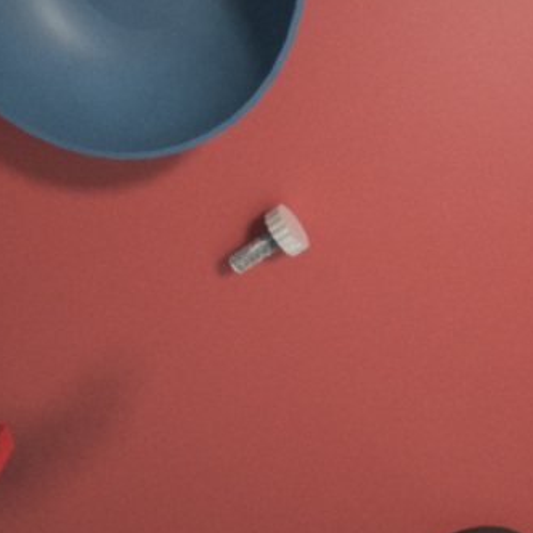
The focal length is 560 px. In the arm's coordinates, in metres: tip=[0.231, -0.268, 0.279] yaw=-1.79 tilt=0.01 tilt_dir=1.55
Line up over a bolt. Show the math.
Bolt: at (278, 233)
Going straight down, the gripper lands at: (293, 95)
Gap right in the image ~ -0.009 m
Gap up in the image ~ -0.066 m
Image right, in the arm's axes = (cos(yaw), sin(yaw)) = (cos(-1.79), sin(-1.79)) = (-0.217, -0.976)
Image up, in the arm's axes = (-sin(yaw), cos(yaw)) = (0.976, -0.217)
Move = gap right * image right + gap up * image up = -0.009 * (-0.217, -0.976) + (-0.066) * (0.976, -0.217) = (-0.062, 0.023) m
New position = tip + move = (0.231, -0.268) + (-0.062, 0.023) = (0.169, -0.245) m
Length of the move = sqrt((-0.062)**2 + 0.023**2) = 0.066 m
Lined up to begin with (within 0.02 m)? 0.066 >= 0.02, so no
